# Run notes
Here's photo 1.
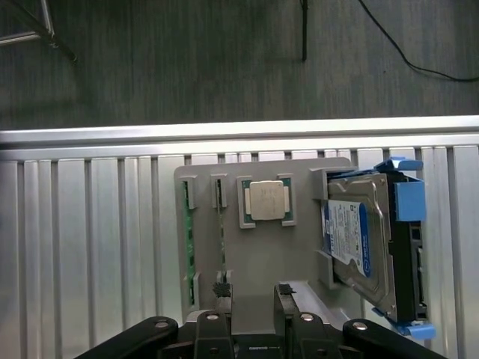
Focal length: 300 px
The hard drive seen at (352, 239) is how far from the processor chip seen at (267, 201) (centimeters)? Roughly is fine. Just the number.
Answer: 10
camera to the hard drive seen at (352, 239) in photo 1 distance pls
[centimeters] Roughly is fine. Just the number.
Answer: 26
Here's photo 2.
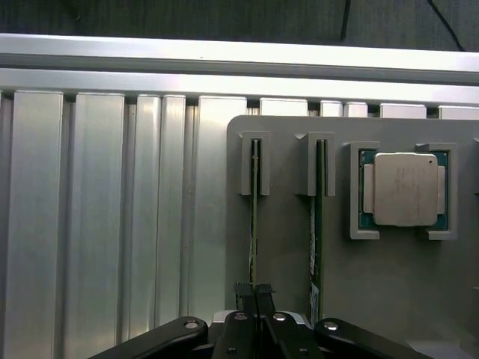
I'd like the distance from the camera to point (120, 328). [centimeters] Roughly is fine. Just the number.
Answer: 19
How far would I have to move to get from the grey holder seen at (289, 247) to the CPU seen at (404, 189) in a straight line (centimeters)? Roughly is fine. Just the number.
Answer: 8
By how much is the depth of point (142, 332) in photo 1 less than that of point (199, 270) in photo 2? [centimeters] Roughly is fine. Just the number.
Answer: 10
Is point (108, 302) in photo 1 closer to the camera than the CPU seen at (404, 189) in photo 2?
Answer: no
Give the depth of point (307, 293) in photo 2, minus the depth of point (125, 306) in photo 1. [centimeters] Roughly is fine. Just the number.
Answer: -16
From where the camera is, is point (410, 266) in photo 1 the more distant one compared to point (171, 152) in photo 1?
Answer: no
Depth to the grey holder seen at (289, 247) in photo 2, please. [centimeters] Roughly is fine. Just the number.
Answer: 18
